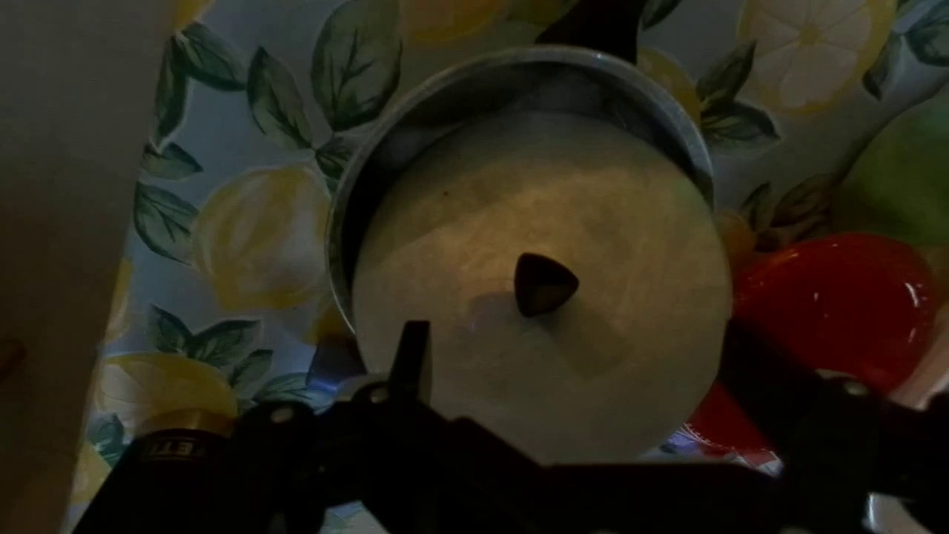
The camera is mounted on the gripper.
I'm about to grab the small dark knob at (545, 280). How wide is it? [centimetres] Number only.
2.1

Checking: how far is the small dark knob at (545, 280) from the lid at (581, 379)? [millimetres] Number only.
52

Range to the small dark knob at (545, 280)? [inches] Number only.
7.1

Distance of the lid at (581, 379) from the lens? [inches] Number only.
8.3

